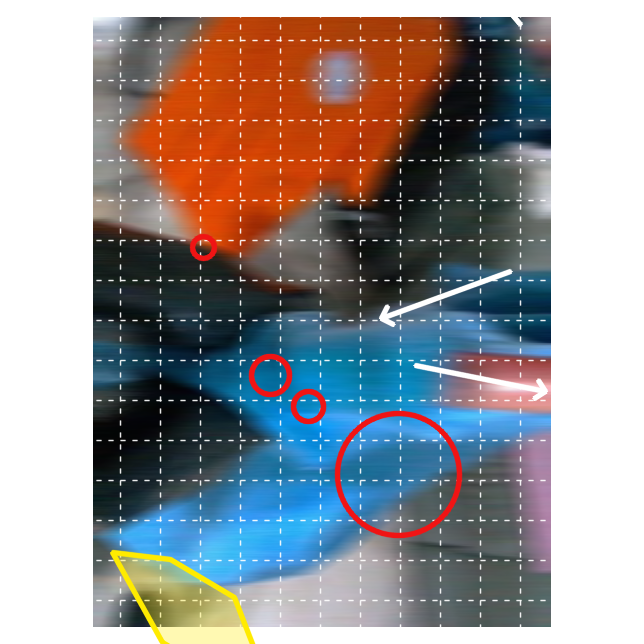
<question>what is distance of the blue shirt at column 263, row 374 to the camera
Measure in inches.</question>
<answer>Roughly 2.4 inches</answer>
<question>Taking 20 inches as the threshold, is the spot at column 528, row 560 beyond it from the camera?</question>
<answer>Yes</answer>
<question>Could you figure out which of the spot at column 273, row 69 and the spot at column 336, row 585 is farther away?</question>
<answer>The spot at column 336, row 585</answer>
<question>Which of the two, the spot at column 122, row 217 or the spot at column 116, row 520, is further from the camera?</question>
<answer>The spot at column 122, row 217</answer>
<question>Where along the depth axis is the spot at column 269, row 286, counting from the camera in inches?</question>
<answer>Roughly 2.7 inches</answer>
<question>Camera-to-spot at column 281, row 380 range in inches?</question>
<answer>Roughly 2.4 inches</answer>
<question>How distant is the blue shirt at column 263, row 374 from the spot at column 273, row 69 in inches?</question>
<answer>Roughly 31.2 inches</answer>
